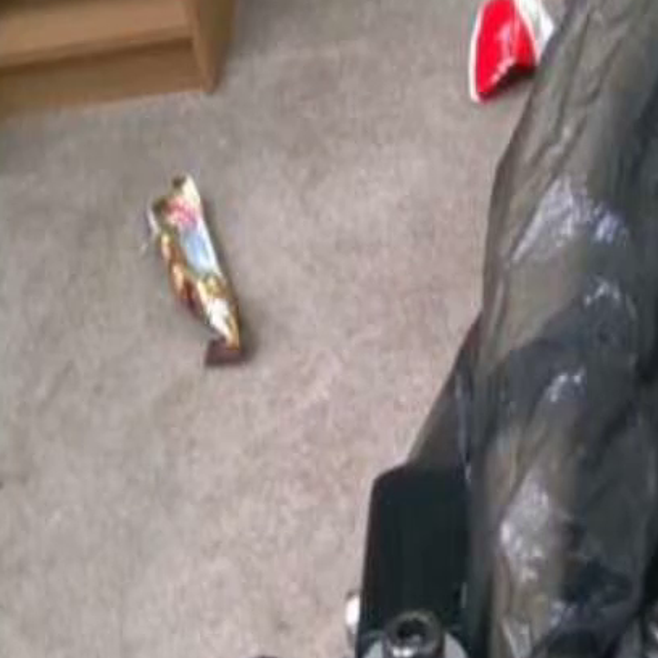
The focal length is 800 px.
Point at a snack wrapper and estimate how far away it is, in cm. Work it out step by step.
Position in the image: (176, 218)
Edges: (168, 194), (227, 363)
Span in the image = √((227 − 168)² + (363 − 194)²) = 179 px
True span ≈ 17.5 cm
Distance from the camera = focal length × true span / span in the image = 800 × 17.5 / 179 = 78.2 cm
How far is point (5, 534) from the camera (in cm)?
65.2
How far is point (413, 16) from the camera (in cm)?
100.5
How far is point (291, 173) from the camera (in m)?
0.865
